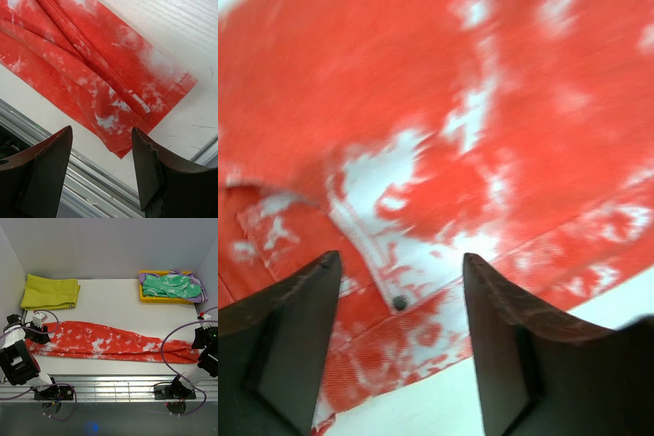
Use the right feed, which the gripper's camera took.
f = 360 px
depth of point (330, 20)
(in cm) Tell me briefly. Point (330, 20) appears at a camera distance of 16.3 cm.
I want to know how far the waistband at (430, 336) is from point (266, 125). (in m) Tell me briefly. The waistband at (430, 336) and point (266, 125) are 0.135 m apart.
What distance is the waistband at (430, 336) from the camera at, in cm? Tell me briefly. The waistband at (430, 336) appears at a camera distance of 19.1 cm.
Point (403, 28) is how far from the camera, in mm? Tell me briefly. The z-distance from the camera to point (403, 28) is 170 mm.
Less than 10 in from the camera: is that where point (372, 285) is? Yes.
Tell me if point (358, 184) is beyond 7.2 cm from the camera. Yes.
